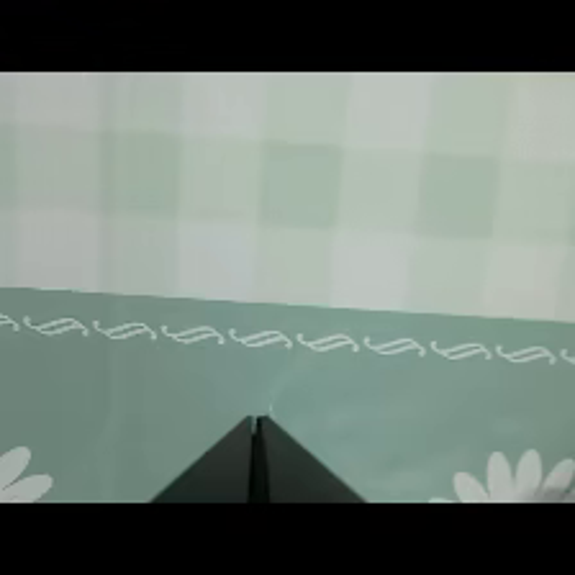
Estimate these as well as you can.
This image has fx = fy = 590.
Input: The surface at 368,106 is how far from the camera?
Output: Approximately 29.7cm.
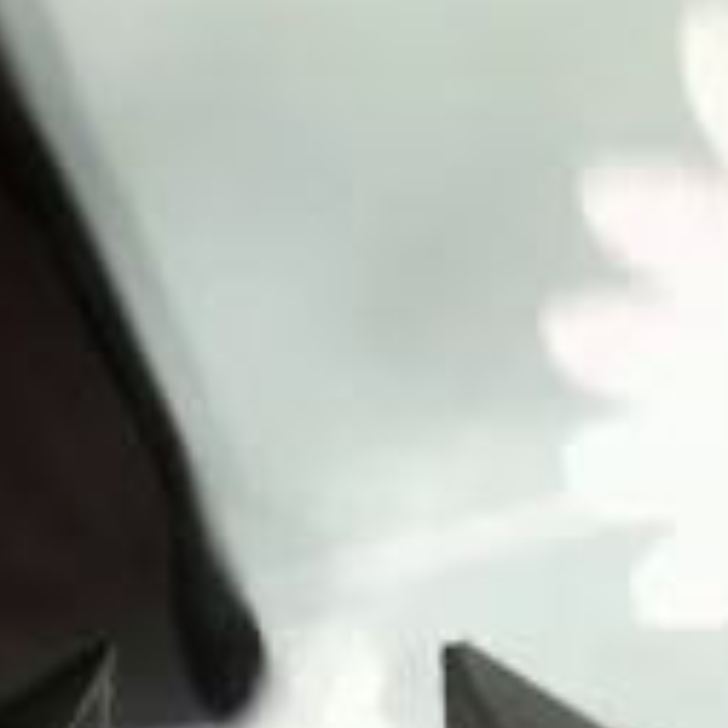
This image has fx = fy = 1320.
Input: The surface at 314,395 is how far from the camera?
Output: Approximately 21.3cm.
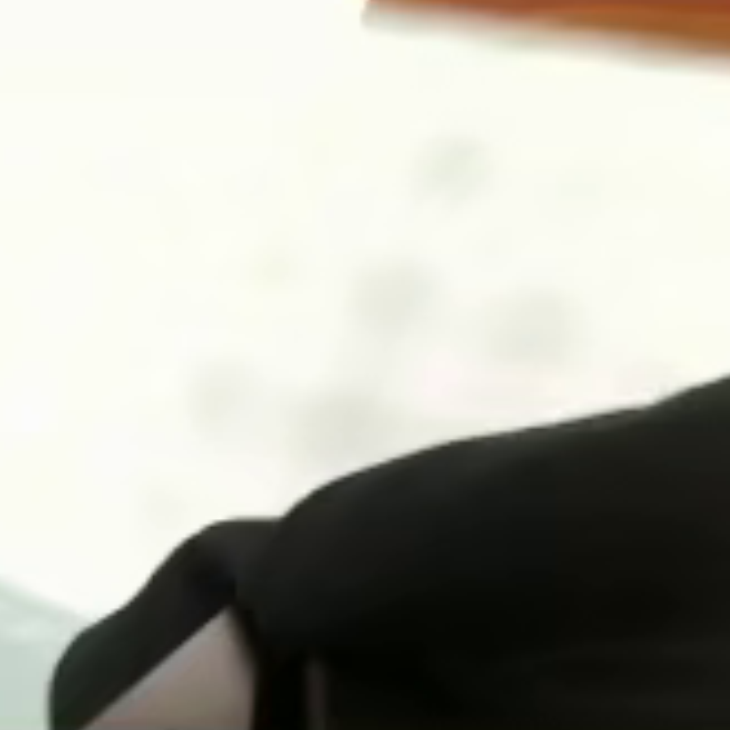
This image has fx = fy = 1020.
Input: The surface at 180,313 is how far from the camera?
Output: Approximately 59.6cm.
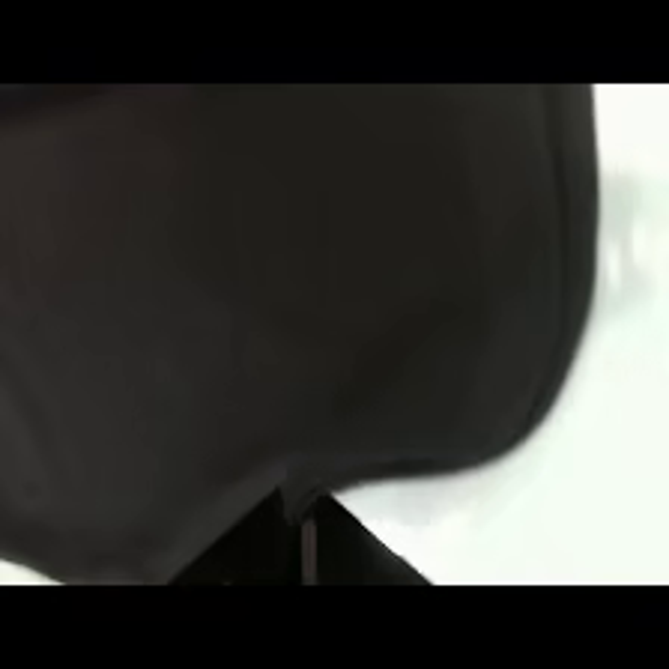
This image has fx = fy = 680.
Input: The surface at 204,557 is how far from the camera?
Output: Approximately 14.3cm.
